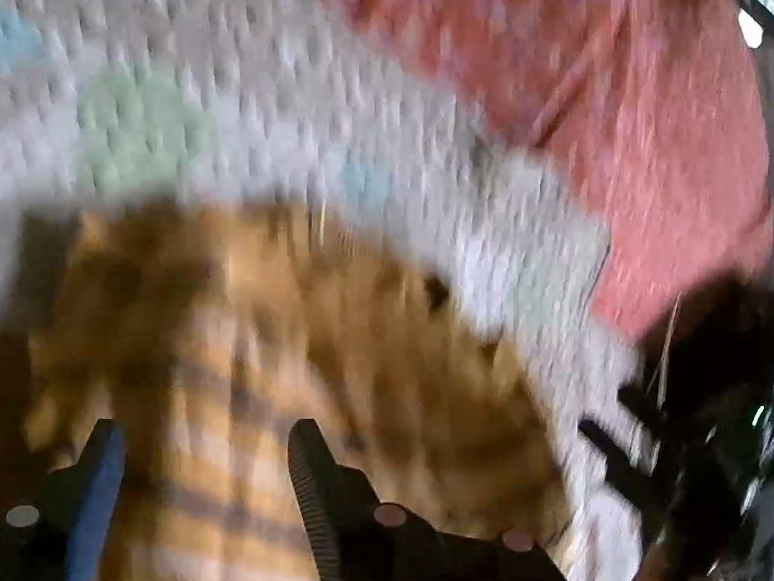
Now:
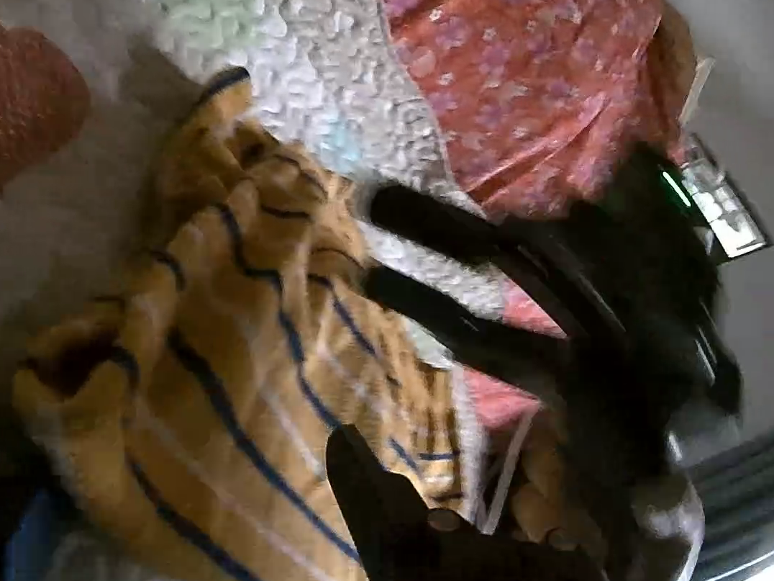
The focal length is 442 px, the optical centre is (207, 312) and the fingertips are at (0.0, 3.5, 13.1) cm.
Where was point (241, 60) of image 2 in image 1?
[207, 168]
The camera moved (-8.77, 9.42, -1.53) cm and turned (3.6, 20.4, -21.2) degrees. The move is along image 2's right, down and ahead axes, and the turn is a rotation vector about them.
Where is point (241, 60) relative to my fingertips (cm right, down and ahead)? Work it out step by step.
Same point in image 1: (207, 168)
Lens distortion: noticeable, but triangulation still works here
Corrected for the turn = (207, 168) rotated by (-3.6, -20.4, 21.2) degrees = (98, 173)
Disparity in x = 98 - 241 = -143 px
Pixels from centre = 98 - 207 = -109 px
Depth = (focal length · move right - pixels from centre · move ahead) / disparity = (442 · (-8.77) - (-109) · (-1.53)) / (-143) = (-3876.34 - 166.77) / (-143) = -4043.11 / (-143) = 28.3 cm
Right of the camera ≈ 2.4 cm
Down from the camera ≈ -18.3 cm
Offset = (right, down, depth) - fingertips = (2.4, -18.3, 28.3) - (0.0, 3.5, 13.1) = (2.4, -21.8, 15.2) cm
Between the fingers? no
